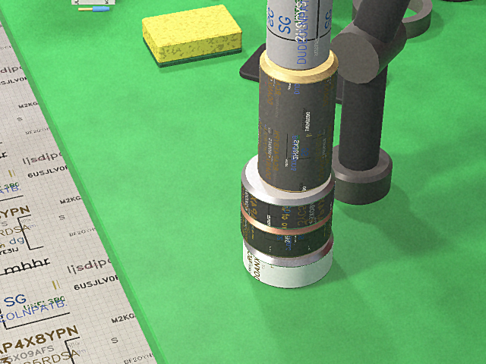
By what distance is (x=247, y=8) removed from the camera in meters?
1.527

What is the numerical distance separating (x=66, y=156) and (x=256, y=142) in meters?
0.205

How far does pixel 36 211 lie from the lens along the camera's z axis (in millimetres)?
2315

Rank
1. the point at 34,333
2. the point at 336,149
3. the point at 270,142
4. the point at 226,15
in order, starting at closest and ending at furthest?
the point at 270,142 < the point at 336,149 < the point at 226,15 < the point at 34,333

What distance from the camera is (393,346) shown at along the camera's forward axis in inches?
41.78

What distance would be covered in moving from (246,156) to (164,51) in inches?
7.84

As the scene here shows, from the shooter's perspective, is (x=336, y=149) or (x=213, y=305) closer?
(x=213, y=305)

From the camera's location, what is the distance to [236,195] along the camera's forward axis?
1.228 meters

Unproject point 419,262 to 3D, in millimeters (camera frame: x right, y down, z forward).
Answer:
(168, 76, 1150)

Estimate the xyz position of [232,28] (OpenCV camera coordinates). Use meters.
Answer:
(-0.012, -0.182, 1.428)

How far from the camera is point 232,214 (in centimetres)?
120.3

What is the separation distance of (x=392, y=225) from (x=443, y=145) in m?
0.151

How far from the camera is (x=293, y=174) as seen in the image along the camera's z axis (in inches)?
41.18

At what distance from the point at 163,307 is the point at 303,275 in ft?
0.429

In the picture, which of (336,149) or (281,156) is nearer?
(281,156)

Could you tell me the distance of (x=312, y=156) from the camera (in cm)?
103.7

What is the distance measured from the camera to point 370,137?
1.181 metres

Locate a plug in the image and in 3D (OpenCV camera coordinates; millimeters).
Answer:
(95, 9), at (-185, -216, 1513)

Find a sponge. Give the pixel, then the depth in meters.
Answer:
(191, 36), 1.414 meters
